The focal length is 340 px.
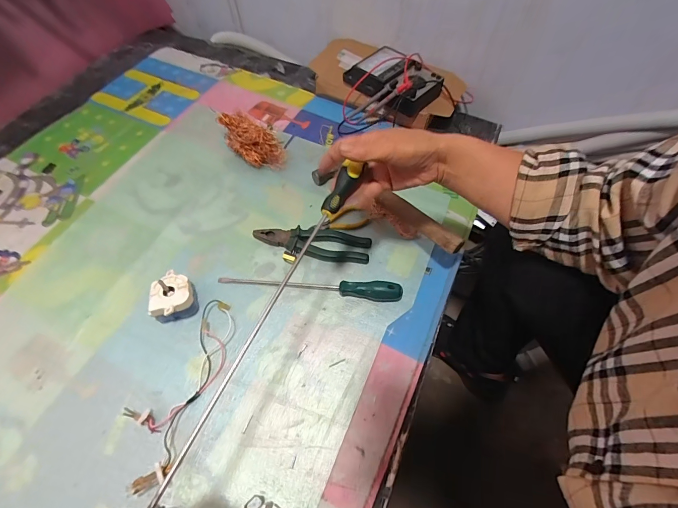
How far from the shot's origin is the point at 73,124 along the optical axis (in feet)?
2.300

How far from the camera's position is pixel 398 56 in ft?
2.235

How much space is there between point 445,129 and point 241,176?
44.7 centimetres

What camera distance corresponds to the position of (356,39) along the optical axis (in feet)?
2.564

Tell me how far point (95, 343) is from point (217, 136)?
42.9 centimetres

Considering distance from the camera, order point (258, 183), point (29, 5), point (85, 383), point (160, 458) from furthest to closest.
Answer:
point (29, 5)
point (258, 183)
point (85, 383)
point (160, 458)

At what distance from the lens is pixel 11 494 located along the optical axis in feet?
1.334

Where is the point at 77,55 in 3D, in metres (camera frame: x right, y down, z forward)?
(-0.622, -0.473, 0.802)

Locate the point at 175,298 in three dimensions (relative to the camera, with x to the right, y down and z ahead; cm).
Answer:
(-23.5, 6.3, 48.5)

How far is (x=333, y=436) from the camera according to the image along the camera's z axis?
1.441 feet

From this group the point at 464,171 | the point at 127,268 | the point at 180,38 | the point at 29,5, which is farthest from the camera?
the point at 180,38

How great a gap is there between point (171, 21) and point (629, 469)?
1.153 meters

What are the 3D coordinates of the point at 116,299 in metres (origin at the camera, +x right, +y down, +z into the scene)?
(-0.345, 0.070, 0.522)

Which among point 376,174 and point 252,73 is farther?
point 252,73

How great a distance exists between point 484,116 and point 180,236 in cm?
69.1

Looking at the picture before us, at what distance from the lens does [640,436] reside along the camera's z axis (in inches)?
9.16

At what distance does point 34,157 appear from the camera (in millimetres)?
653

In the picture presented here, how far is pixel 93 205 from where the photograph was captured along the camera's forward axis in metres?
0.598

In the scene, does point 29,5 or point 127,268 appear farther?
point 29,5

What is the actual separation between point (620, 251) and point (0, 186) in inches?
37.05

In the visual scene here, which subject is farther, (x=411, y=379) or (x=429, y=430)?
(x=429, y=430)

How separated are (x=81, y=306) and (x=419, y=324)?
51.8 centimetres

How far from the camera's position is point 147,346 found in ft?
1.625
